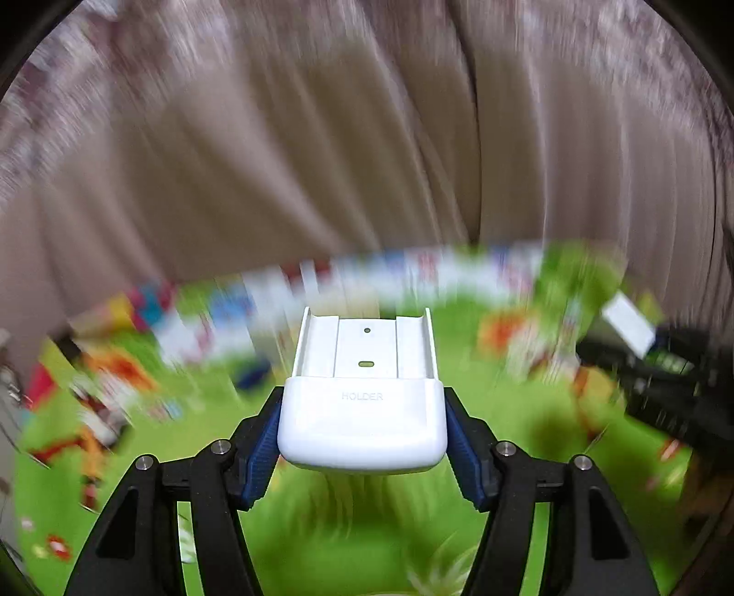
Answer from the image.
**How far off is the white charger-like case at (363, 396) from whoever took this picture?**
3.9 in

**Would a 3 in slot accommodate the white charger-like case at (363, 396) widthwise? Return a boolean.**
true

